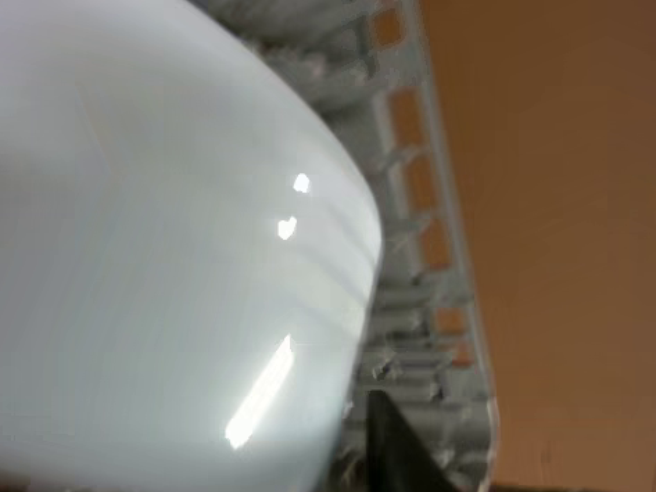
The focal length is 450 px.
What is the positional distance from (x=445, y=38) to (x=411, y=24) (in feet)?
0.374

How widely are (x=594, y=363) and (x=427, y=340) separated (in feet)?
0.689

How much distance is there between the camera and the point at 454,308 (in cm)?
39.8

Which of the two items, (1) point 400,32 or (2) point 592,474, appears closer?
(1) point 400,32

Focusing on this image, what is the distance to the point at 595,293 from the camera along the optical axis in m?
0.456

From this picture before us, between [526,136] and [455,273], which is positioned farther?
[526,136]

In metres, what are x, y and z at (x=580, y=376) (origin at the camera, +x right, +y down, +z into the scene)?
(0.279, 0.144, 0.488)

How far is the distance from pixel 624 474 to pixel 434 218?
38.9 centimetres

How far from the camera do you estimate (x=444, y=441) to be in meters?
0.406

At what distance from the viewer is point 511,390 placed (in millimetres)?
531

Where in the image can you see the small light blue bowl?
(106, 232)

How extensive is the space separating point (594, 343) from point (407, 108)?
12.75 inches

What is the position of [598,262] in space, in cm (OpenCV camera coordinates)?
(27.3, 1.7, 44.6)

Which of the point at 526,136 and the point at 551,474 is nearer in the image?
the point at 526,136

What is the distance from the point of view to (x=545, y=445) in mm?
532

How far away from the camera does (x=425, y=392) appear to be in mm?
420

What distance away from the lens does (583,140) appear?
42.0 centimetres

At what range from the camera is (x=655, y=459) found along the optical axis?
0.477 metres
